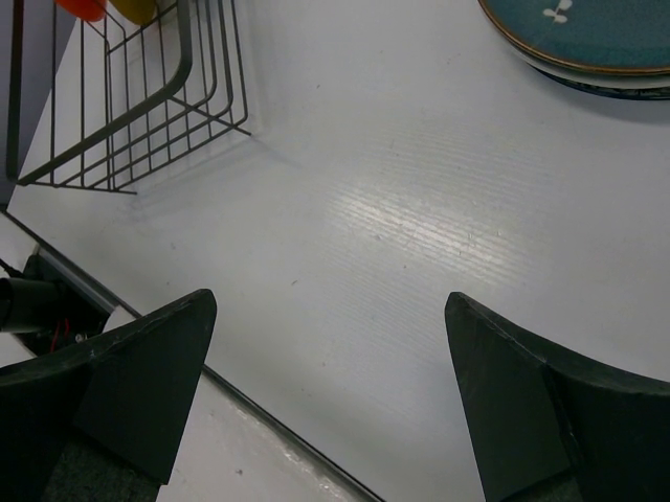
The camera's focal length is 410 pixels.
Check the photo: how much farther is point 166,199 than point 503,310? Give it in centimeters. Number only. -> 18.6
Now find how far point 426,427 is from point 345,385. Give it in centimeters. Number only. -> 6.7
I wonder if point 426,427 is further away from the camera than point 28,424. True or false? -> true
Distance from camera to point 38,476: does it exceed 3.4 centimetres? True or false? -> true
